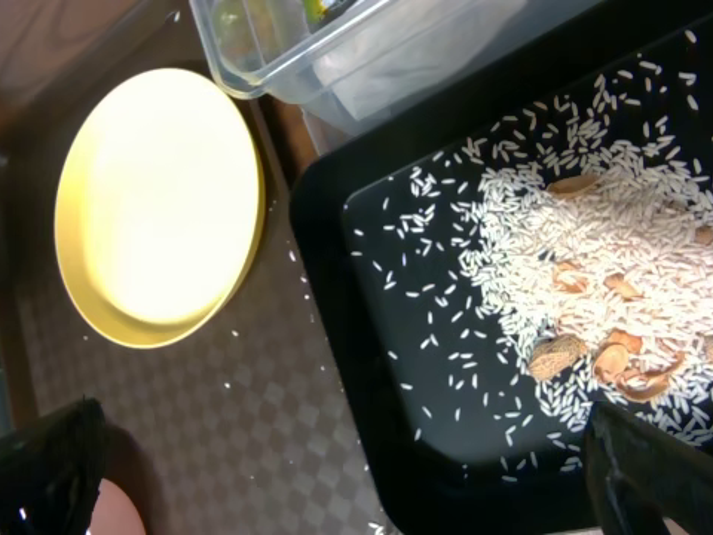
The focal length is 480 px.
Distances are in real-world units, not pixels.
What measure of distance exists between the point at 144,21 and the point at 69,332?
0.790 feet

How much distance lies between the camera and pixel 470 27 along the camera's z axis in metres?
0.218

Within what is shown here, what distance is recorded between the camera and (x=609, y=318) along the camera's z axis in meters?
0.213

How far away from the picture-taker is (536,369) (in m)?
0.226

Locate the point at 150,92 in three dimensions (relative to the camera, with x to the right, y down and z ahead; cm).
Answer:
(-14.0, -11.9, 32.1)

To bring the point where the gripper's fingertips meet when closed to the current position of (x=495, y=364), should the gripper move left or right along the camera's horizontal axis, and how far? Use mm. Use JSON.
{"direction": "right", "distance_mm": 70}

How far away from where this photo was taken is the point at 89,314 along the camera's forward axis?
1.084 feet

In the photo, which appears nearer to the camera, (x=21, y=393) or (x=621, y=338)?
(x=621, y=338)

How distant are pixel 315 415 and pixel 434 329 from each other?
0.086m

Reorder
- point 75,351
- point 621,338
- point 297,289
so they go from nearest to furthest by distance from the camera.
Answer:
point 621,338 → point 297,289 → point 75,351

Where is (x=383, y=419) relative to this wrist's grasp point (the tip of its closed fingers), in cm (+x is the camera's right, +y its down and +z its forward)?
(1.7, 4.3, 15.0)

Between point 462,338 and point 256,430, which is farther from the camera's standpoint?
point 256,430

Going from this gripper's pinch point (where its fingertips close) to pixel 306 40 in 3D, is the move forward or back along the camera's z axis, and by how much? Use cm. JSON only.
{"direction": "forward", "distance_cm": 7.6}

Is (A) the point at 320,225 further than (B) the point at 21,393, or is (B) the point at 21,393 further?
(B) the point at 21,393

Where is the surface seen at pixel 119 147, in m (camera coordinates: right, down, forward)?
(-0.171, -0.086, 0.340)

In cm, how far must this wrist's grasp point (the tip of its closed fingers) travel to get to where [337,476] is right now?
18.9

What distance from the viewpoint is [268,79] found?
0.179m

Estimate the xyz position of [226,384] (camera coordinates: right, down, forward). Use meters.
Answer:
(-0.082, 0.073, 0.301)

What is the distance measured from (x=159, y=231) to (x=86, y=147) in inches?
3.45

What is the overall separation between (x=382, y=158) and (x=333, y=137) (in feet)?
0.125

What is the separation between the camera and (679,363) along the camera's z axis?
0.202 meters

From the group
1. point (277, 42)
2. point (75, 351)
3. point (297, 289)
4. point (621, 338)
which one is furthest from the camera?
point (75, 351)

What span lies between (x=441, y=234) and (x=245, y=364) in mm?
143

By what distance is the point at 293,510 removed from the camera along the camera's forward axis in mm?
277

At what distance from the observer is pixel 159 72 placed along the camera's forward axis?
31.0 centimetres

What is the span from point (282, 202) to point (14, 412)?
292 millimetres

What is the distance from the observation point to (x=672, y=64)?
20.9 cm
